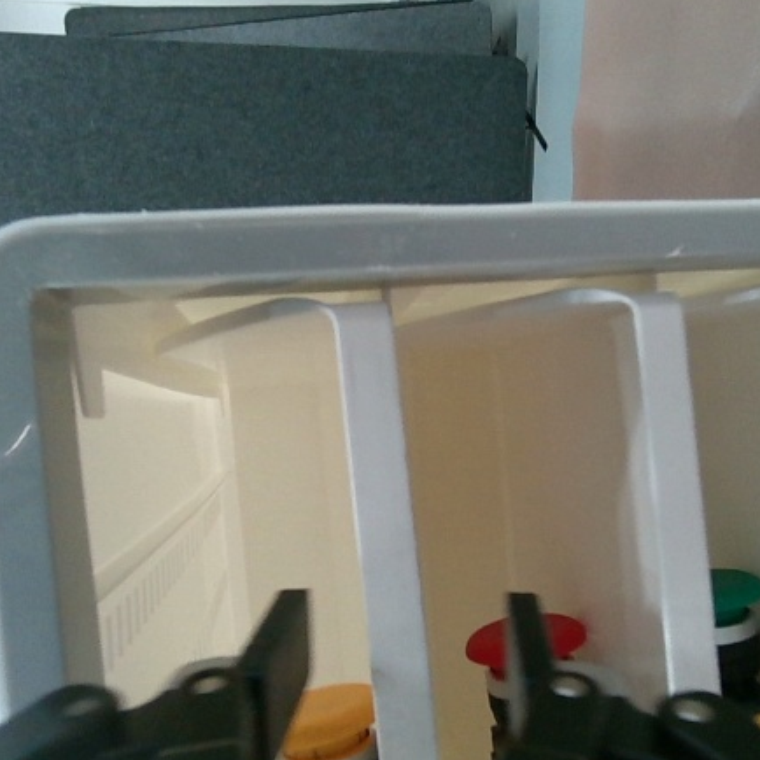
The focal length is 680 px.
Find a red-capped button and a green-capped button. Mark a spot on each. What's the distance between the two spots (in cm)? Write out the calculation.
Red-capped button: pixel (485, 648), depth ≈ 21.5 cm
Green-capped button: pixel (739, 589), depth ≈ 22.3 cm
Difference in the image plane ≈ 8.6 cm
Depth difference = 22.3 - 21.5 = 0.8 cm
Total distance = √(difference in the image plane² + depth difference²) = √(8.6² + 0.8²) = 8.6 cm
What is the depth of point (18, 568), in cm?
12.0
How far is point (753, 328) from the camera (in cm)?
20.6
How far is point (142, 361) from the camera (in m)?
0.209
